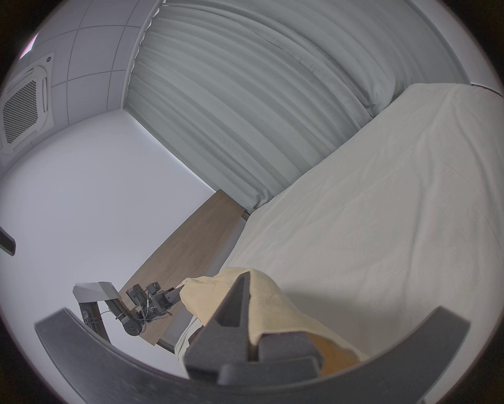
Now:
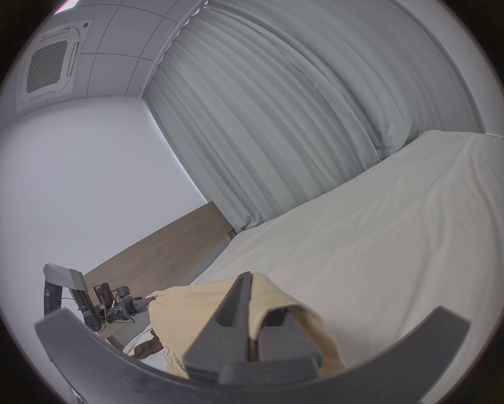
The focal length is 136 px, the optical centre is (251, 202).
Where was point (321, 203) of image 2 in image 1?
[324, 168]
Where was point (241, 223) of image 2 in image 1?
[252, 203]
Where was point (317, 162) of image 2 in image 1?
[313, 130]
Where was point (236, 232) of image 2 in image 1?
[249, 212]
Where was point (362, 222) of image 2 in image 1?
[364, 176]
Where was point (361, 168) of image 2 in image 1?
[354, 128]
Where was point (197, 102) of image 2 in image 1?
[182, 99]
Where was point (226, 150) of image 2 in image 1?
[222, 137]
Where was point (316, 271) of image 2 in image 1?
[333, 223]
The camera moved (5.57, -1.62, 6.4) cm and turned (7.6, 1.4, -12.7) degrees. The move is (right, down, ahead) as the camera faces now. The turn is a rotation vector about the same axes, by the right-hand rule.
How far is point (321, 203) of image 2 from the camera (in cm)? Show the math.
Same point in image 1: (324, 168)
Lens distortion: too large to triangulate
Depth by eye ≈ 81.2 cm
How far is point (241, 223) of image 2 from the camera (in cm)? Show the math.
Same point in image 1: (252, 203)
Lens distortion: small
With the camera's turn undone = (252, 203) rotated by (-7.6, -1.4, 12.7) degrees = (246, 221)
Disparity in x = 246 − 241 = 5 px, too small to triangulate
Depth by eye ≈ 139.2 cm
